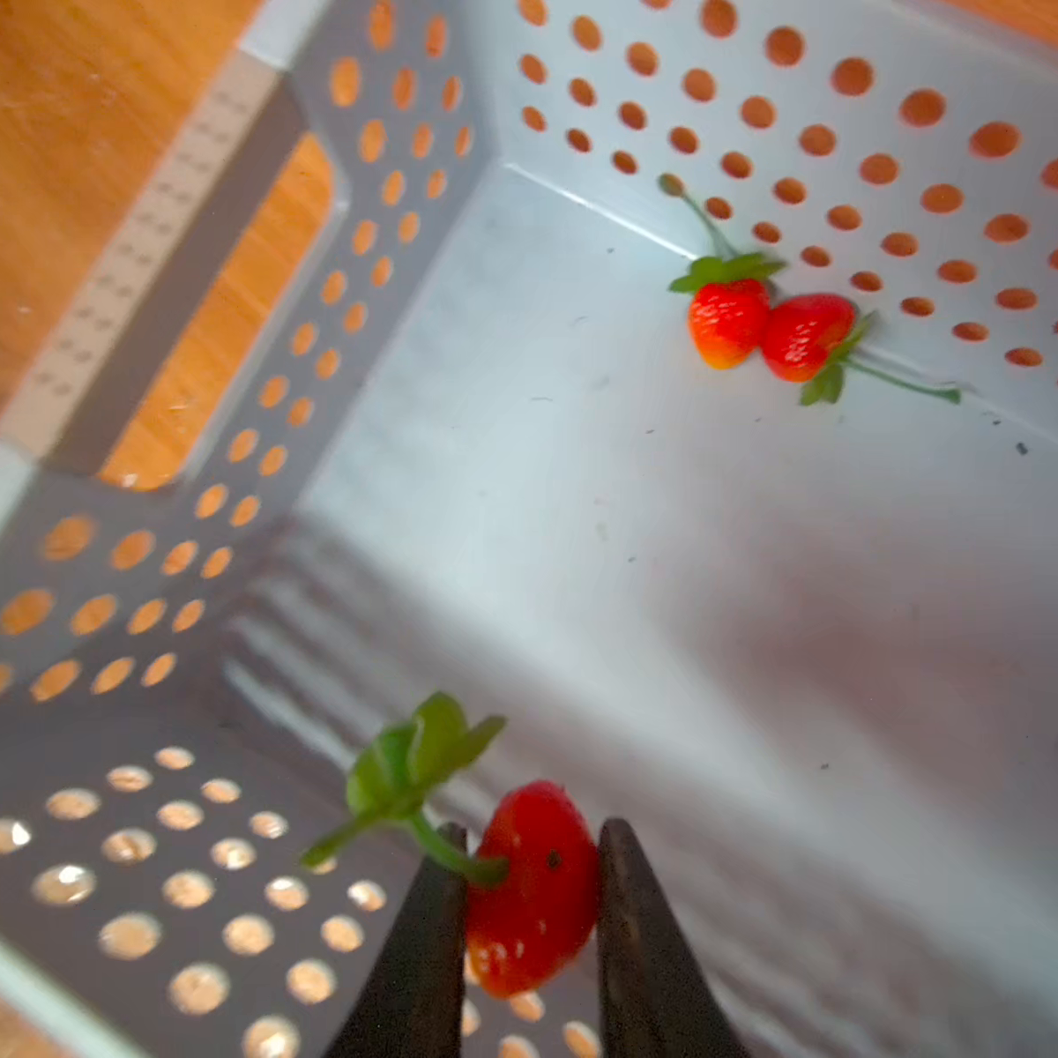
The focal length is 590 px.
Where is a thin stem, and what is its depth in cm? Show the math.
Location: (943, 394)
Opposite edges: (847, 365), (961, 397)
Size in pixels = √((961 - 847)² + (397 - 365)²) = 118 px
Physical size ≈ 3.4 cm
Depth = focal length · physical size / size in pixels = 590 · 3.4 / 118 = 17.0 cm
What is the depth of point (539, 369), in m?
0.187
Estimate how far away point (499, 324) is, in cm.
18.9
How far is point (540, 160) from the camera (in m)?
0.189
